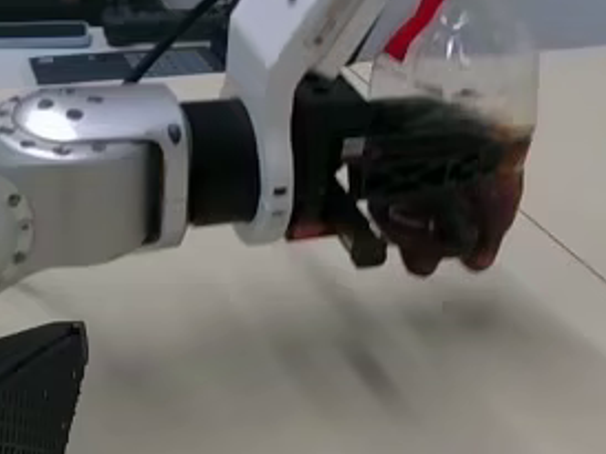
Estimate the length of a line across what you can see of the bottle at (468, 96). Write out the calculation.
Actual span ≈ 6.9 cm
Endpoints: (372, 92), (535, 99)
Apparent span = √((535 − 372)² + (99 − 92)²) = 163 px
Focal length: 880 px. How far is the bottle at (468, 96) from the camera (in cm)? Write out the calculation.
Depth = focal length × actual span ÷ apparent span = 880 × 6.9 ÷ 163 = 37.3 cm
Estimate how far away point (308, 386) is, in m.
0.37
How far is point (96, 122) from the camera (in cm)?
29.5
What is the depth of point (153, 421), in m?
0.34
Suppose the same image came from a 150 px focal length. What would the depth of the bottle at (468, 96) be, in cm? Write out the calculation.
Depth = focal length × actual span ÷ apparent span = 150 × 6.9 ÷ 163 = 6.3 cm
